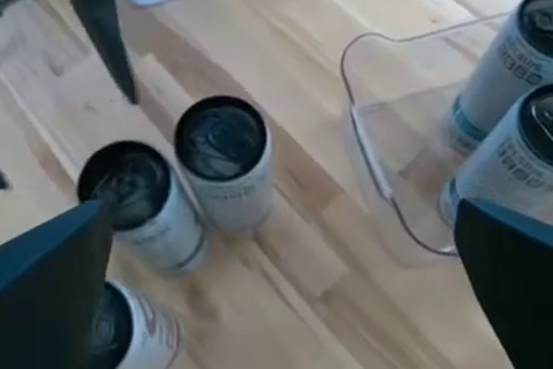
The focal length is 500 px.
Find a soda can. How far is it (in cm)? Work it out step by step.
Location: (221, 132)
Edges: (180, 167), (270, 162)
Apparent size = √((270 − 180)² + (167 − 162)²) = 90 px
Physical size ≈ 5.1 cm
Distance from the camera = focal length × physical size / apparent size = 500 × 5.1 / 90 = 28.3 cm
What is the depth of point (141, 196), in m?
0.277
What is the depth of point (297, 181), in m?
0.436
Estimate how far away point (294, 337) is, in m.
0.384
